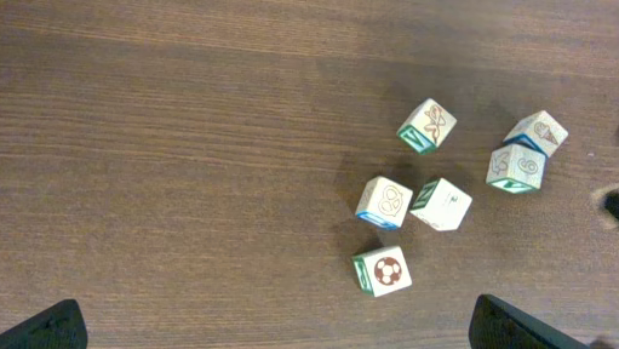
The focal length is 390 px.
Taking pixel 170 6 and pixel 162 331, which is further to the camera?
pixel 170 6

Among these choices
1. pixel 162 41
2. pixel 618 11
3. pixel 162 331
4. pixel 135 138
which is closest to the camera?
pixel 162 331

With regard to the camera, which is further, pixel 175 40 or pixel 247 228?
pixel 175 40

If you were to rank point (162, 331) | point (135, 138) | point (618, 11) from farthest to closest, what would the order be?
point (618, 11)
point (135, 138)
point (162, 331)

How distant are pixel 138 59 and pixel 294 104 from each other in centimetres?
13.9

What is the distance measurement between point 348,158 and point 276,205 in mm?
75

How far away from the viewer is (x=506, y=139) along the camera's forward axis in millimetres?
369

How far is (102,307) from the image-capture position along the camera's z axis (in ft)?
0.922

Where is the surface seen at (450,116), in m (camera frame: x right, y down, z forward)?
(0.115, -0.047, 0.333)

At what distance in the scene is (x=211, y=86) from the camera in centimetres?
33.3

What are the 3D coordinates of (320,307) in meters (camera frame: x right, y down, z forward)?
(0.008, 0.105, 0.312)

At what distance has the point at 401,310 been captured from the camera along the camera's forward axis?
324 mm

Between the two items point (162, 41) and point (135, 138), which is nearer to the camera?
point (135, 138)

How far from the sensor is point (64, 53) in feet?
1.032

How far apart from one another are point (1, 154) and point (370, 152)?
29.9 centimetres

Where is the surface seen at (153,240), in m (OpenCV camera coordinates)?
(-0.122, 0.052, 0.298)

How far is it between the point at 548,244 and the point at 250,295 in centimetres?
26.6

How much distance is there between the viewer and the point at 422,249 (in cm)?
33.8

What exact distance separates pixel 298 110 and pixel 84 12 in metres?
0.203

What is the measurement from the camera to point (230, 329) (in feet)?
0.970

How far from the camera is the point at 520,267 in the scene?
35.2 cm

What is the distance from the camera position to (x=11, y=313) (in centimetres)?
26.8

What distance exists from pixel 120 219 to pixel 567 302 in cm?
38.3
